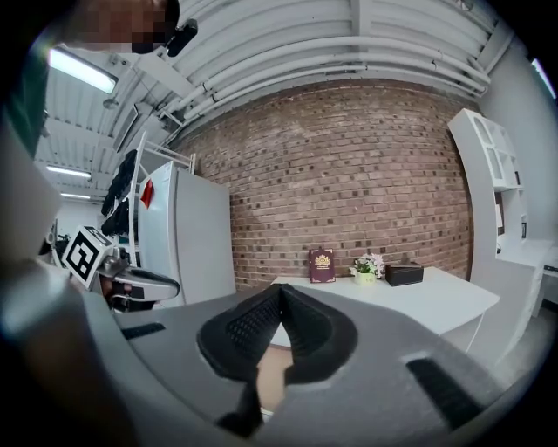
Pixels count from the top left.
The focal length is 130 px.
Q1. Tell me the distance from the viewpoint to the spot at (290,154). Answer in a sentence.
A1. Measured from the camera, the spot at (290,154) is 101.6 cm away.

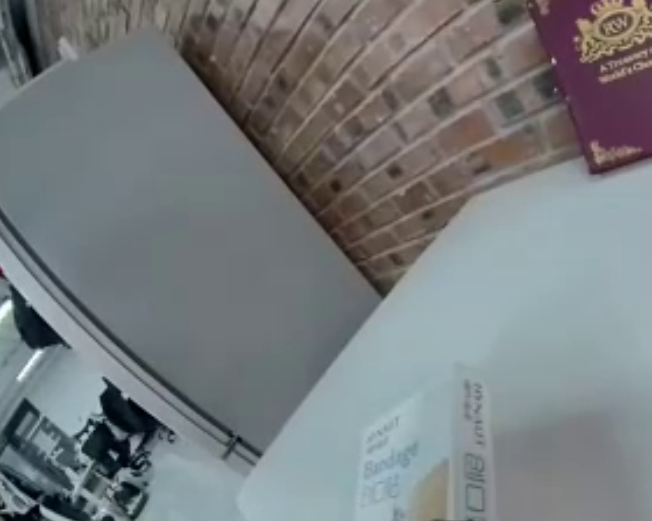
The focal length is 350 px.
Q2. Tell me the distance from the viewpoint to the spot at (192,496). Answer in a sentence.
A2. Measured from the camera, the spot at (192,496) is 264.3 cm away.

